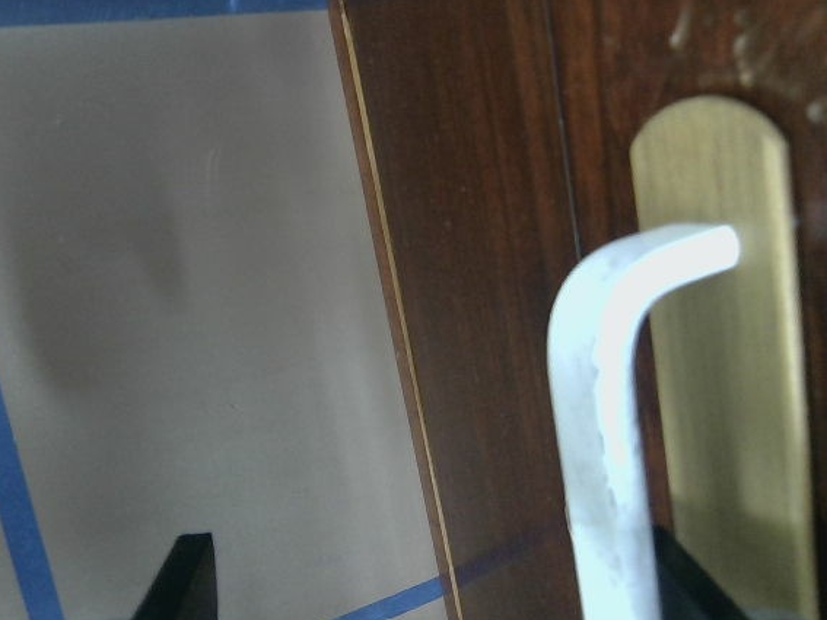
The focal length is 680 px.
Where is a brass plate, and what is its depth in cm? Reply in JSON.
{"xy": [732, 431], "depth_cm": 13.0}
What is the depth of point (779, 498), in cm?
12.5
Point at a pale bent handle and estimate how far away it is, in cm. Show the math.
Pixel: (610, 388)
Opposite edges: (583, 614), (655, 229)
Size in the image = √((655 − 583)² + (614 − 229)²) = 392 px
Actual size ≈ 7.7 cm
Depth = focal length × actual size / size in the image = 680 × 7.7 / 392 = 13.4 cm
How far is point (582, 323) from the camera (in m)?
0.124
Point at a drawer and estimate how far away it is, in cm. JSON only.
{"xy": [622, 37], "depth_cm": 13.7}
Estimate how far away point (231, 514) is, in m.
0.266
